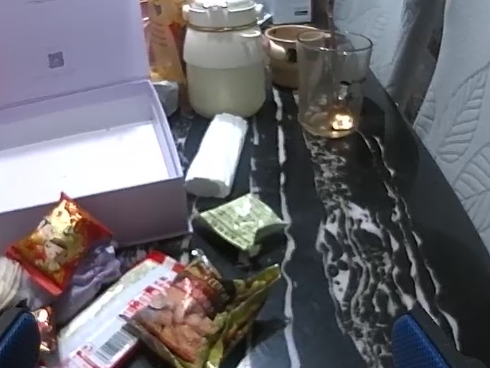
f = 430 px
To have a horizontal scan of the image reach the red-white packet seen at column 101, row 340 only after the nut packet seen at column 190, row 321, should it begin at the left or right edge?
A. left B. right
B
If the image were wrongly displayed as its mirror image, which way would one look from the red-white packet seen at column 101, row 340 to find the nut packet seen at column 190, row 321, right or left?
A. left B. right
A
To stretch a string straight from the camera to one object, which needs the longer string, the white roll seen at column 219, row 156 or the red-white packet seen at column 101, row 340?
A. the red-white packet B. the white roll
B
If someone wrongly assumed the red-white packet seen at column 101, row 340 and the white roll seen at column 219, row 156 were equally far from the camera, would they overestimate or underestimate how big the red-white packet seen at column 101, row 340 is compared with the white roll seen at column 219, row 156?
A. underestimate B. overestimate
B
